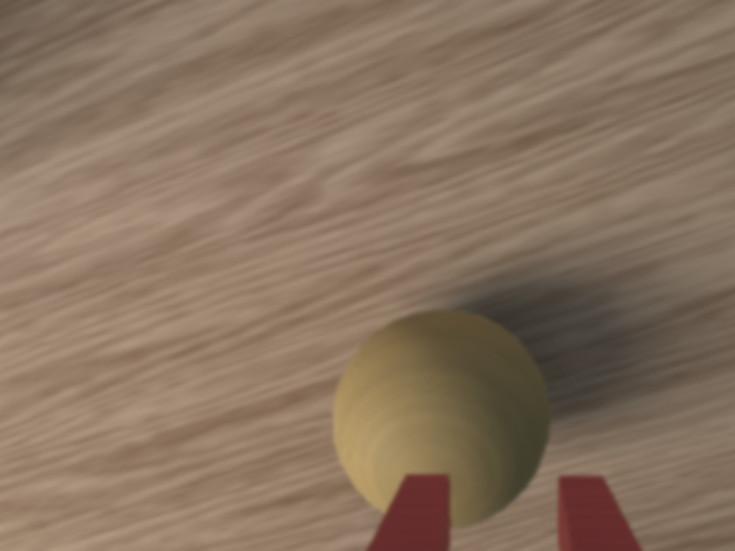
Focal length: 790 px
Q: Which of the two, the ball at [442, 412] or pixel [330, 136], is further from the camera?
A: pixel [330, 136]
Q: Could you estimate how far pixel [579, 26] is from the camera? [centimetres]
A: 18.9
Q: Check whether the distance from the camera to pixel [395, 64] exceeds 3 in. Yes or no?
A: Yes
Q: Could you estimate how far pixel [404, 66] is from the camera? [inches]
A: 7.9
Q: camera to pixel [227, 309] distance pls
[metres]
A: 0.236
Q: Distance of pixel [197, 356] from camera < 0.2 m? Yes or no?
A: No
